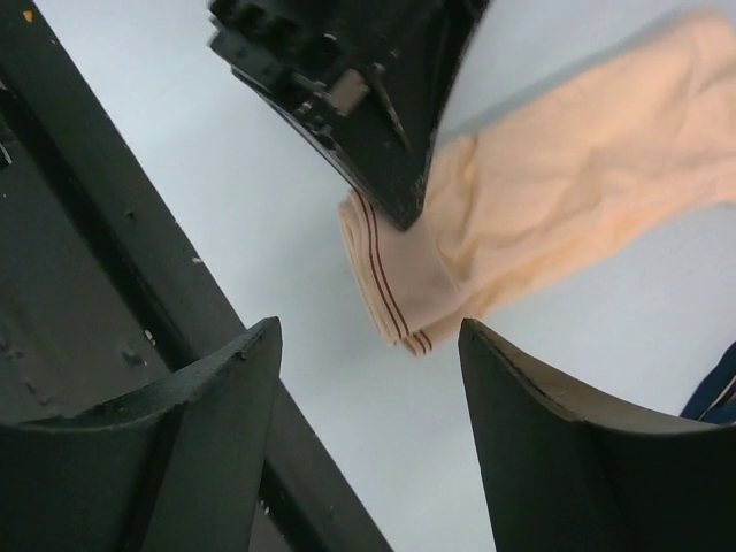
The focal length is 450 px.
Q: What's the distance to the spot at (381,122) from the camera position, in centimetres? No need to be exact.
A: The camera's distance to the spot at (381,122) comes out to 15 centimeters.
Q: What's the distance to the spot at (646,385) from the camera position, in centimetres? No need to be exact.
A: The camera's distance to the spot at (646,385) comes out to 25 centimeters.
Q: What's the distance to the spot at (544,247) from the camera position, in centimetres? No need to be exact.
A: The camera's distance to the spot at (544,247) comes out to 22 centimeters.
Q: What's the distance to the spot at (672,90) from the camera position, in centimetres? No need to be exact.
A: The camera's distance to the spot at (672,90) comes out to 22 centimeters.
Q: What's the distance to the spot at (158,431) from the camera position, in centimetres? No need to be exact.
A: The camera's distance to the spot at (158,431) comes out to 7 centimeters.
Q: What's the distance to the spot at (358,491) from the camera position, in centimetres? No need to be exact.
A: The camera's distance to the spot at (358,491) comes out to 24 centimeters.
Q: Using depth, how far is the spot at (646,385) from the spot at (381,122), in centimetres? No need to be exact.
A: Going straight from the spot at (646,385) to the spot at (381,122) covers 21 centimeters.
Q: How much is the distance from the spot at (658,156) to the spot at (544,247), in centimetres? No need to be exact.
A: The 3D distance between the spot at (658,156) and the spot at (544,247) comes to 8 centimeters.
